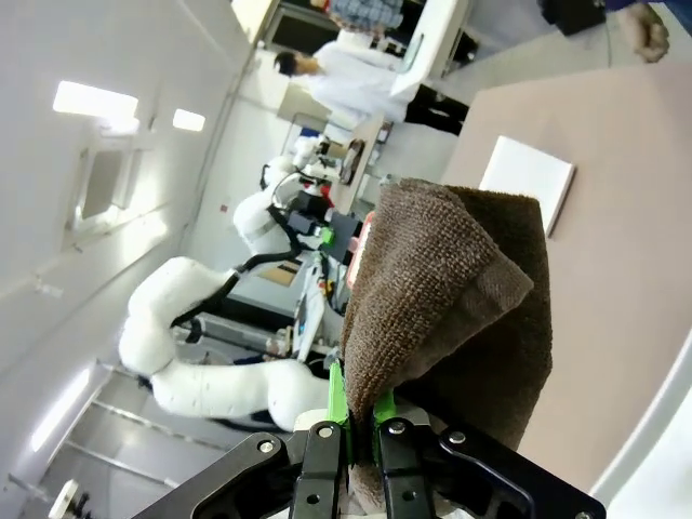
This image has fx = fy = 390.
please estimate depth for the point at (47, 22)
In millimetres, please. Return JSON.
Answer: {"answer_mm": 1208}
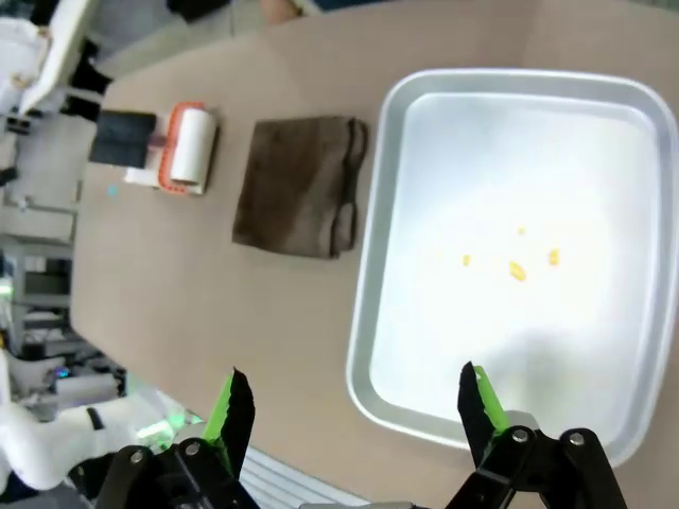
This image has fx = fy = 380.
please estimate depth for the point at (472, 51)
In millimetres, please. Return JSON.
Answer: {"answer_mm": 358}
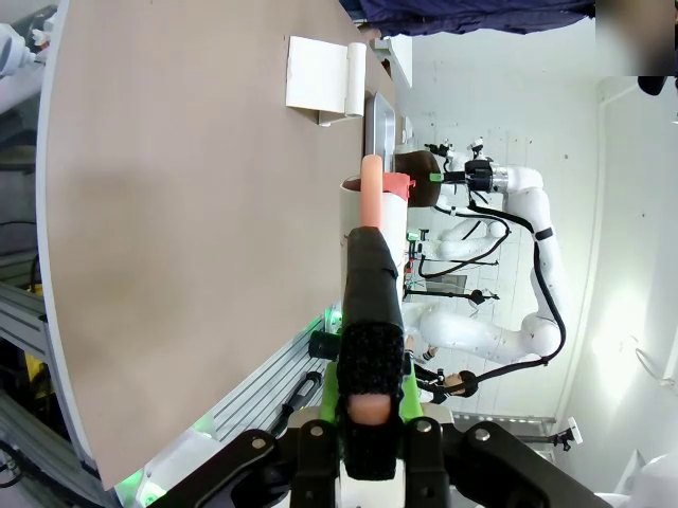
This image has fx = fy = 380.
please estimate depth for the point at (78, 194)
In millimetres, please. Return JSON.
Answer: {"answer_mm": 206}
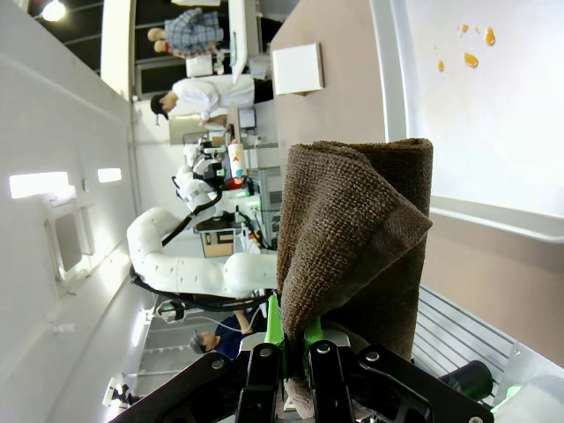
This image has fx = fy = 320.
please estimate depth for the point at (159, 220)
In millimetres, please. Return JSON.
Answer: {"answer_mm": 1050}
